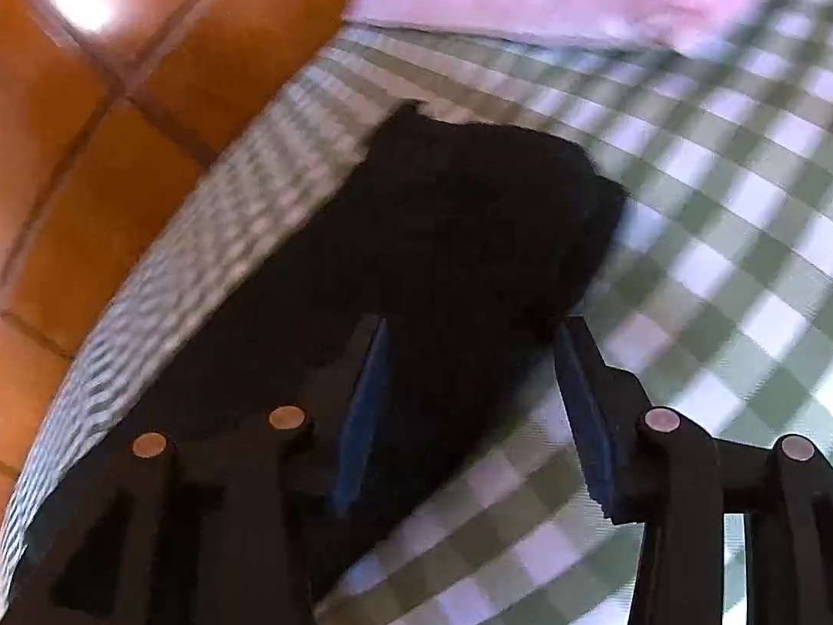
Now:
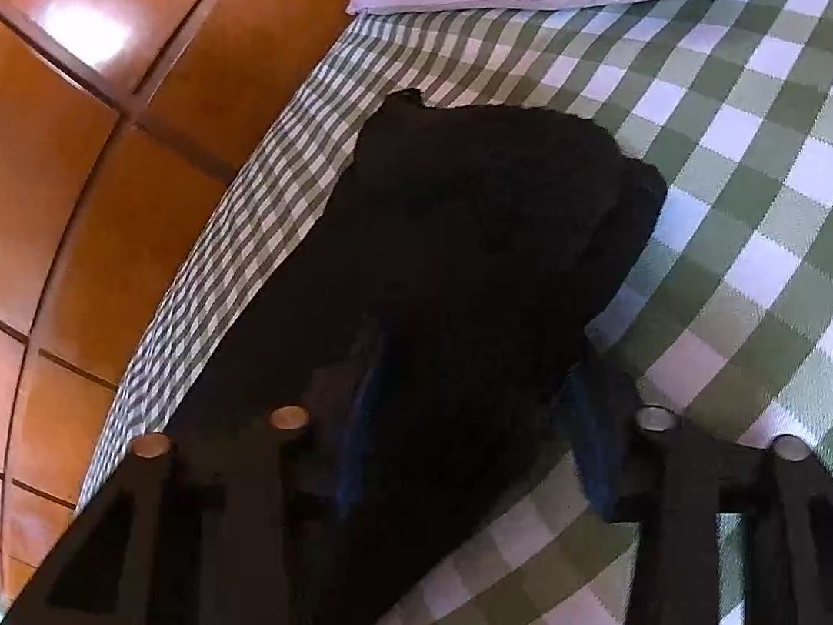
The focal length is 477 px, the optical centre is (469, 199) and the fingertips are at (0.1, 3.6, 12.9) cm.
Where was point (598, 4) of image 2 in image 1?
[587, 48]
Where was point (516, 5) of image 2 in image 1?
[512, 37]
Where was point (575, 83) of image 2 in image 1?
[563, 113]
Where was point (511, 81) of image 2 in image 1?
[502, 105]
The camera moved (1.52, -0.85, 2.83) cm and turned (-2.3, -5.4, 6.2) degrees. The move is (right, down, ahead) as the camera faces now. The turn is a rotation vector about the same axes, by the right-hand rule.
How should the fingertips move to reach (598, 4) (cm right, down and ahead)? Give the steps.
In image 1: (587, 48)
Lens distortion: too large to triangulate
Depth by eye ≈ 17.1 cm
Right of the camera ≈ 5.1 cm
Down from the camera ≈ -7.7 cm
From the fingertips = (right, down, depth) - fingertips = (5.1, -7.7, 17.1) - (0.1, 3.6, 12.9) = (5.0, -11.3, 4.2) cm
Between the fingers? no
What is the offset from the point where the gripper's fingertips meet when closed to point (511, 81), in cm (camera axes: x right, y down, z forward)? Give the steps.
In image 1: (502, 105)
Lens distortion: small
Corrected for the turn = (502, 105) rotated by (2.3, 5.4, -6.2) degrees = (536, 78)
Disparity in x = 536 - 511 = 25 px
Pixels from centre = 536 - 469 = 67 px
Depth = (focal length × move right - pixels from centre × move ahead) / disparity = (477 × 1.52 - 67 × 2.83) / 25 = (725.04 - 189.61) / 25 = 535.43 / 25 = 21.4 cm
Right of the camera = (x - centre x) × depth / focal length = (511 - 469) × 21.4 / 477 = 1.9 cm
Down from the camera = (y - centre y) × depth / focal length = (81 - 199) × 21.4 / 477 = -5.3 cm
From the fingertips = (right, down, depth) - fingertips = (1.9, -5.3, 21.4) - (0.1, 3.6, 12.9) = (1.8, -8.9, 8.5) cm
Between the fingers? no
